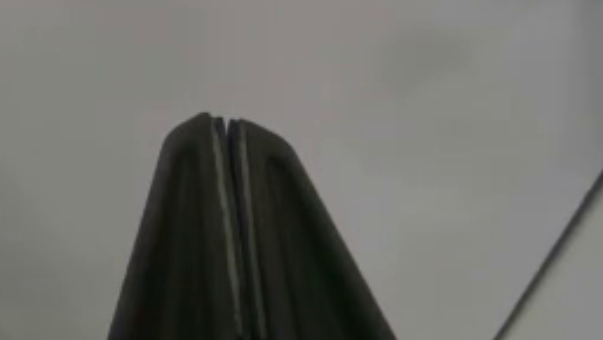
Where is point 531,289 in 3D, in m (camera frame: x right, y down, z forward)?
(0.103, 0.055, 0.374)

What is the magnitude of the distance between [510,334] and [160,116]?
207mm

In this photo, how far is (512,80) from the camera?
0.284m

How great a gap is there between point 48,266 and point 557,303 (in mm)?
295

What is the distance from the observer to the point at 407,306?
40.8 centimetres

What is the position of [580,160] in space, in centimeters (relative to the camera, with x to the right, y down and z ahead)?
(10.1, -0.4, 30.5)

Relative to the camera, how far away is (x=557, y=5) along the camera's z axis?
10.15 inches

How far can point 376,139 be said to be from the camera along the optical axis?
322 mm

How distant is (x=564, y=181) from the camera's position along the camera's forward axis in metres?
0.315

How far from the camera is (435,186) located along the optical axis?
335 mm

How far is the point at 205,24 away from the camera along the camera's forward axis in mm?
295

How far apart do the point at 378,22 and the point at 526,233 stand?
4.80 inches

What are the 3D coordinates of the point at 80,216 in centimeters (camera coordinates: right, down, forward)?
(-12.6, 2.7, 42.0)

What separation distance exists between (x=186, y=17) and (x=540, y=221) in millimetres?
168

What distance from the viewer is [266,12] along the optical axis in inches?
11.22

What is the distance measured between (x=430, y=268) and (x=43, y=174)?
0.205 meters

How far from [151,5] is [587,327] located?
0.250 m

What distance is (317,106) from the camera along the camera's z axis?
0.315 metres
